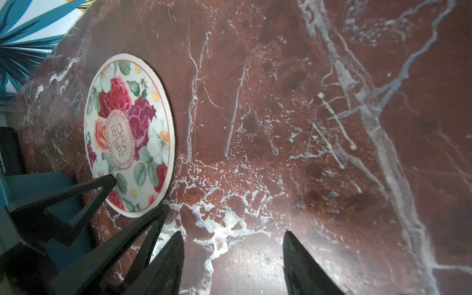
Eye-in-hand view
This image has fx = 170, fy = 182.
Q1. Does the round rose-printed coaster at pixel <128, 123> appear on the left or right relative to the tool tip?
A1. Hmm, left.

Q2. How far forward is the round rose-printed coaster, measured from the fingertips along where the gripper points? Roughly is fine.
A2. Still 0.12 meters.

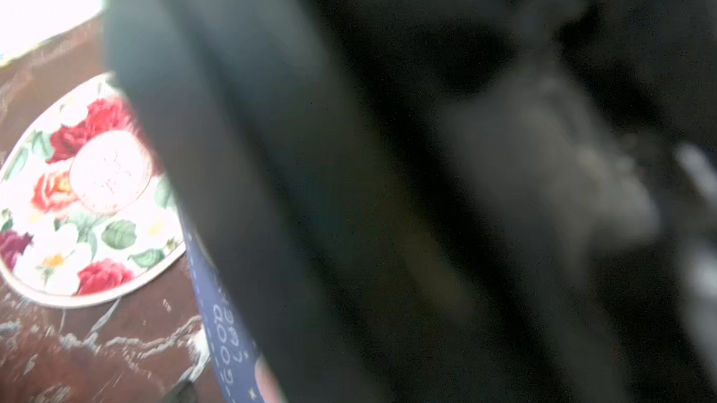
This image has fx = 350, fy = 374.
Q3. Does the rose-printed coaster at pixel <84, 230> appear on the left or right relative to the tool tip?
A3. Hmm, left.

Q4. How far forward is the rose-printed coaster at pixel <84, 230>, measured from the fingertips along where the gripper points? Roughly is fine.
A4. Still 0.14 meters.

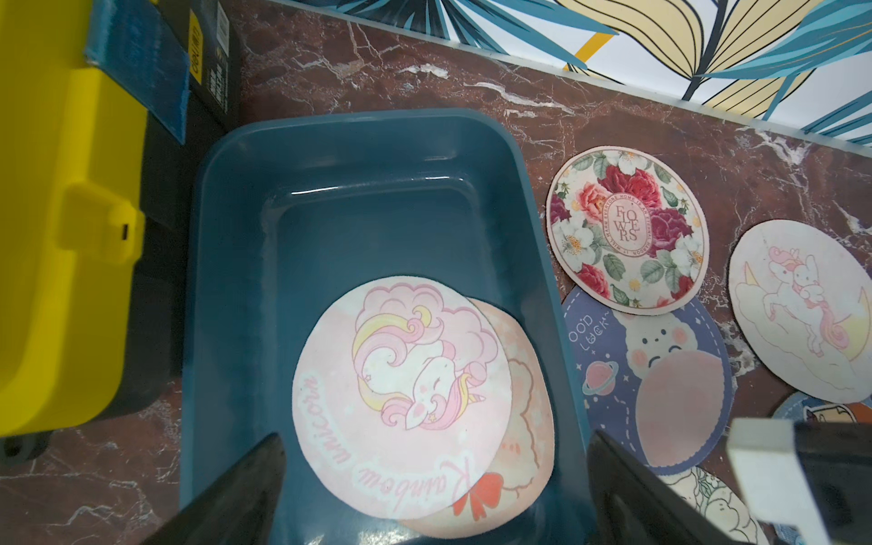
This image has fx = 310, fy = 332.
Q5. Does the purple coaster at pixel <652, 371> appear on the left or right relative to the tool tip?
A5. Hmm, right.

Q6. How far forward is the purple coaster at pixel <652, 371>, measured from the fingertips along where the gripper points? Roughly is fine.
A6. Still 0.16 meters.

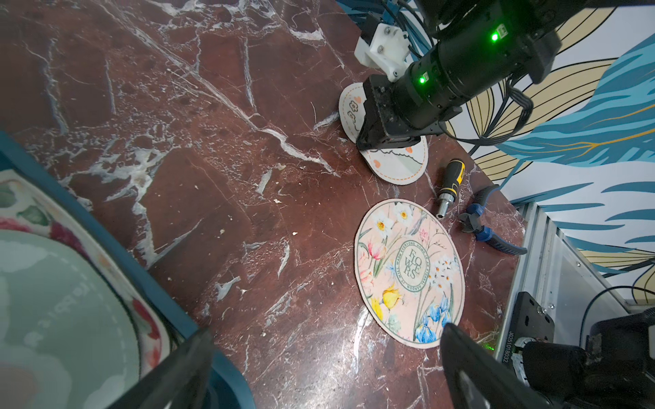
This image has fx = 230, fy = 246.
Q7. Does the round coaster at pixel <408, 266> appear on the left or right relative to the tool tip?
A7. Hmm, right.

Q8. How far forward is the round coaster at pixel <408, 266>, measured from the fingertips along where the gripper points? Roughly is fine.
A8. Still 0.17 meters.

